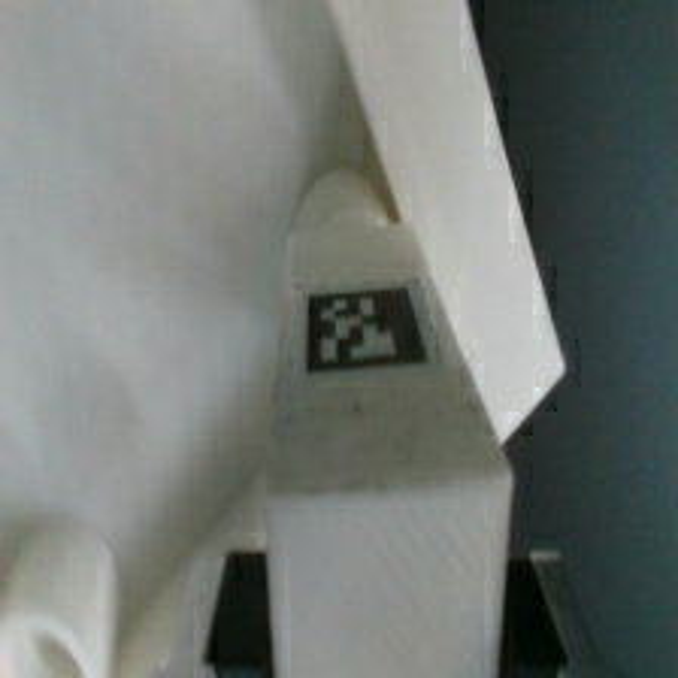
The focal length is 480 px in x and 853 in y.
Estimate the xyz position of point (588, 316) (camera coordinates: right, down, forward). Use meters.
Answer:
(0.086, -0.003, 0.168)

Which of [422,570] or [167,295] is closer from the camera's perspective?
[422,570]

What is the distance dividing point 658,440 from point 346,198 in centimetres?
13.6

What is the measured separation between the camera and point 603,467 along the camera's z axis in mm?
184

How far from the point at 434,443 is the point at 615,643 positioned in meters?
0.19

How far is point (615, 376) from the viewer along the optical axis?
6.89 inches

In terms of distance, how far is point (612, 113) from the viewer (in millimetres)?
153

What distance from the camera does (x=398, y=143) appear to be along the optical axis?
0.12 metres

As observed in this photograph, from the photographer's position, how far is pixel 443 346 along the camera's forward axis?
0.260 ft

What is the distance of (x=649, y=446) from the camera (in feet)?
0.60

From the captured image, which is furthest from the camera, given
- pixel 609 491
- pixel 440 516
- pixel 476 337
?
pixel 609 491

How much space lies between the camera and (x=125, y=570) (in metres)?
0.17

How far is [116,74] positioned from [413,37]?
3.24 inches

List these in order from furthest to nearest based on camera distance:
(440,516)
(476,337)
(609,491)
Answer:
(609,491) → (476,337) → (440,516)

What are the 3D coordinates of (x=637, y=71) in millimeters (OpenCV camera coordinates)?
(92, -46, 151)

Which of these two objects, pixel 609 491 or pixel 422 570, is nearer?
pixel 422 570

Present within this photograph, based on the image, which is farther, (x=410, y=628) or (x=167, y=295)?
(x=167, y=295)

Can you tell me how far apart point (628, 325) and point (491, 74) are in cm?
7.5

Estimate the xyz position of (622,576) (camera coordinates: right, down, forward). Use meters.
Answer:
(0.114, 0.056, 0.197)

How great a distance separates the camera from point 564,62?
148 mm

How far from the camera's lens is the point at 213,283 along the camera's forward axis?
15.0 centimetres

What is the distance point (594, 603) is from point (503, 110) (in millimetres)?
126

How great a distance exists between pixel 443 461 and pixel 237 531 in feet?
0.37
